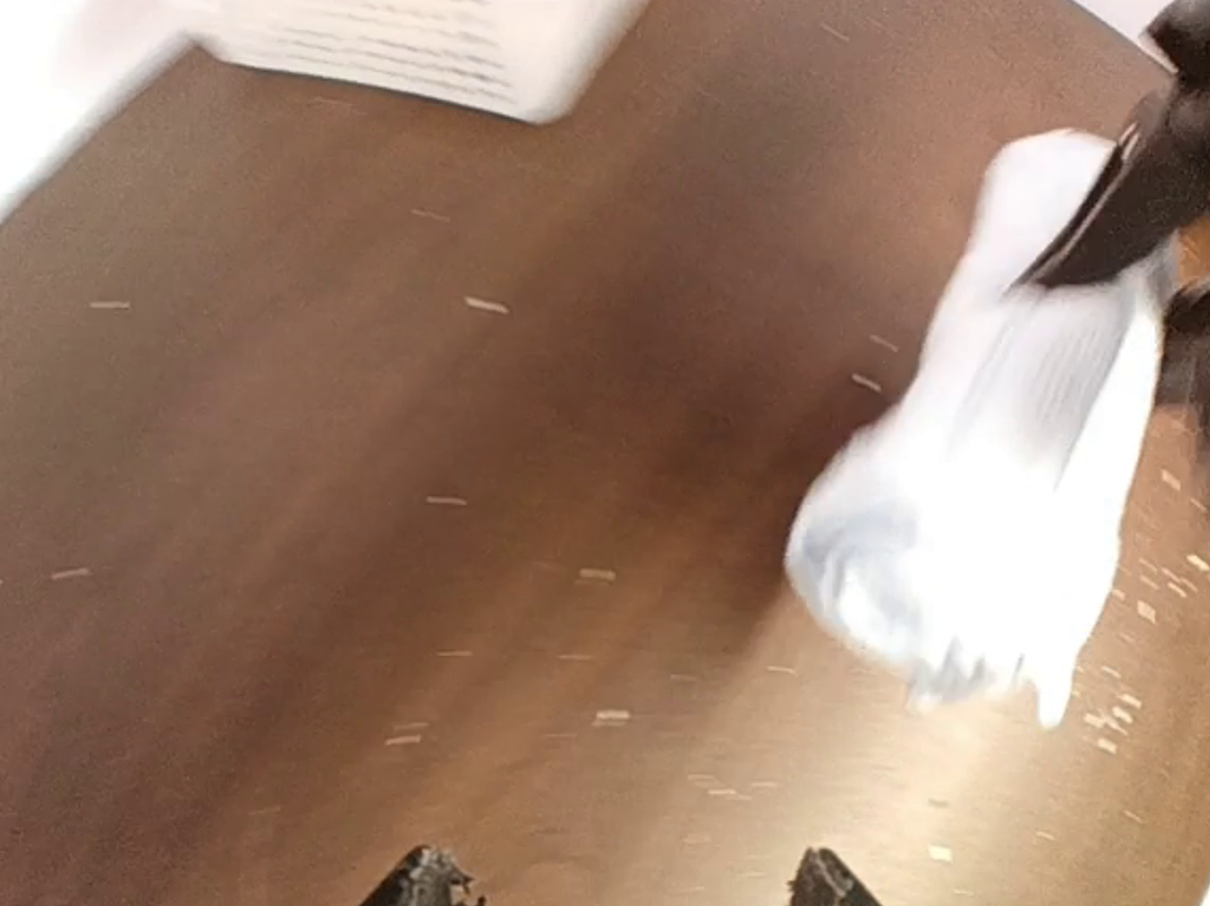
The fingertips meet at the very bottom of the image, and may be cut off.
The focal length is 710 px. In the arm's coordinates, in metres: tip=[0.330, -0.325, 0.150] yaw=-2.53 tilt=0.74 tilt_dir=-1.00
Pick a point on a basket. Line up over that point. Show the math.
Basket: at (516, 51)
Spot straight below the gripper: (603, 806)
Offset right in the picture: about -0.037 m
Offset up in the picture: about 0.263 m
Picture right, in the arm's axes = (cos(yaw), sin(yaw)) = (cos(-2.53), sin(-2.53)) = (-0.819, -0.574)
Picture up, in the arm's axes = (-sin(yaw), cos(yaw)) = (0.574, -0.819)
Move = offset right * picture right + offset up * picture up = -0.037 * (-0.819, -0.574) + 0.263 * (0.574, -0.819) = (0.181, -0.194) m
Goal = tip + move = (0.330, -0.325) + (0.181, -0.194) = (0.511, -0.519) m
Length of the move = sqrt(0.181^2 + (-0.194)^2) = 0.265 m
Lined up to begin with (within 0.02 m)? 0.265 >= 0.02, so no
